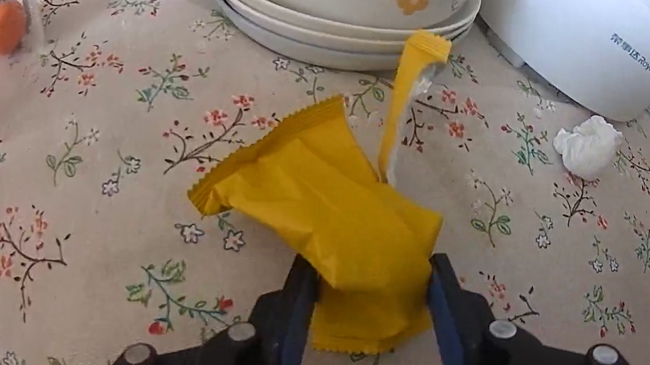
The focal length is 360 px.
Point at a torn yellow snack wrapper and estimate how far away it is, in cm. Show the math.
Location: (306, 181)
Edges: (310, 106), (428, 281)
Size in the image = √((428 - 310)² + (281 - 106)²) = 211 px
Real size ≈ 7.0 cm
Depth = focal length · real size / size in the image = 360 · 7.0 / 211 = 11.9 cm
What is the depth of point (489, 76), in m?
0.233
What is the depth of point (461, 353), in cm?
7.3
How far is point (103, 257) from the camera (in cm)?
11.1
